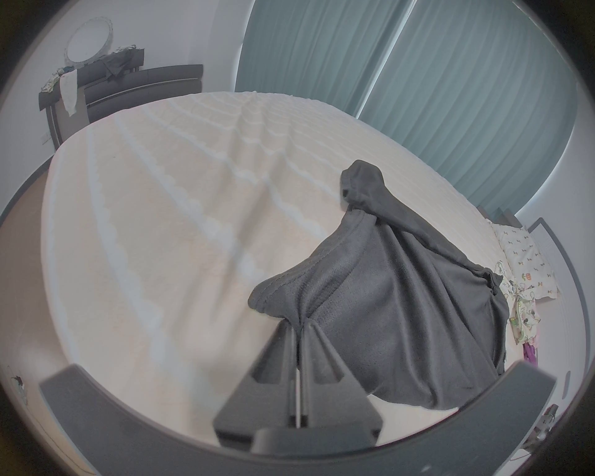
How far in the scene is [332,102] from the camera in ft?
3.882

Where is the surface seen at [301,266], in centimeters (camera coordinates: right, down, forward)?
(0.4, 2.1, 11.4)

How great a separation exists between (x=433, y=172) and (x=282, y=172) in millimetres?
1093

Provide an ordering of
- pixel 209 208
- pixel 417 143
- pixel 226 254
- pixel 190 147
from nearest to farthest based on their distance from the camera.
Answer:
pixel 226 254, pixel 209 208, pixel 190 147, pixel 417 143

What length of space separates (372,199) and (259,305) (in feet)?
0.542

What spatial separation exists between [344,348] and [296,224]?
0.111 metres

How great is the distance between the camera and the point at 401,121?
100.9 cm

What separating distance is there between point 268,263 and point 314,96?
1775mm

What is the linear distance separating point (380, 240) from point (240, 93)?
0.731 m

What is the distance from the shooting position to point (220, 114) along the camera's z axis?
292 mm

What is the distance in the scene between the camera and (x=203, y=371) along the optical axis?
0.066 meters

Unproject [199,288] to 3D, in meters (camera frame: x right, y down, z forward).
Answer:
(-0.063, 0.033, 0.093)

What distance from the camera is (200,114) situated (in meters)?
0.270

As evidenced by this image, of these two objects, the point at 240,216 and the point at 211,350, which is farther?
the point at 240,216

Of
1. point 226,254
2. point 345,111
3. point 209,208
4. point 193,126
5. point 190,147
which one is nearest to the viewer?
point 226,254

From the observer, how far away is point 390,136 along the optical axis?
1.136m

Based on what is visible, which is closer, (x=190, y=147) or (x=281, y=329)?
(x=281, y=329)

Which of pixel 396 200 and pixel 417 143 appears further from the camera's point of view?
pixel 417 143

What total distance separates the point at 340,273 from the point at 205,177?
0.169m

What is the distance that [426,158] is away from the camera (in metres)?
1.062

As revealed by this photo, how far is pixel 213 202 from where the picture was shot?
0.140 meters

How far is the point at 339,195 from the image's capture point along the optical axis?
0.689ft

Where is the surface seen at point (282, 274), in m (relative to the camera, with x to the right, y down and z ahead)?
(-0.010, 0.026, 0.112)
